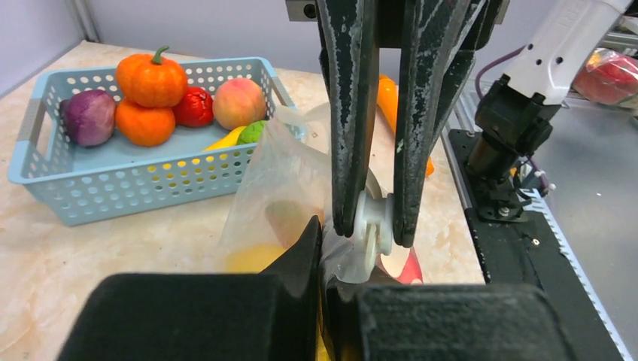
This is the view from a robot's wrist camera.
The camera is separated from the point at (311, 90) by 24.4in.
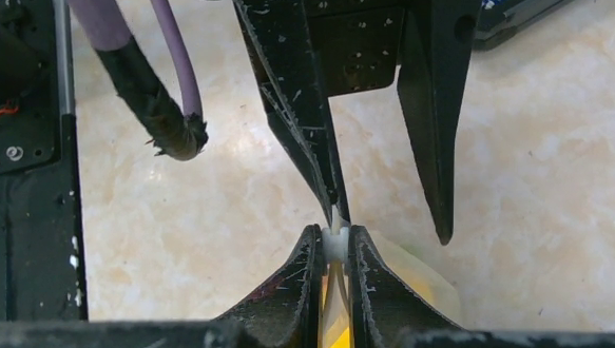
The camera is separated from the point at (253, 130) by 16.7in.
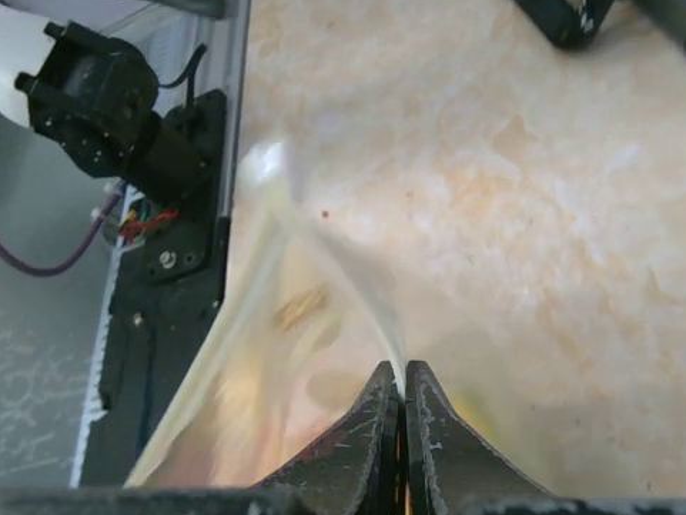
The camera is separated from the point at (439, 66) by 19.1in.
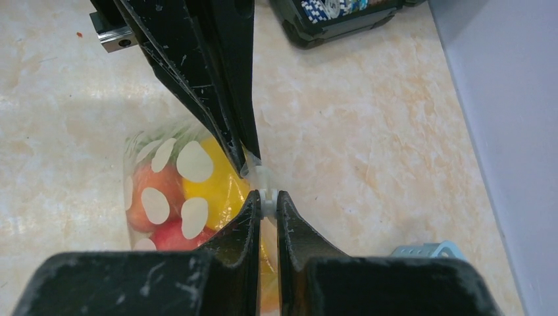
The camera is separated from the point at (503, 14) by 18.9in.
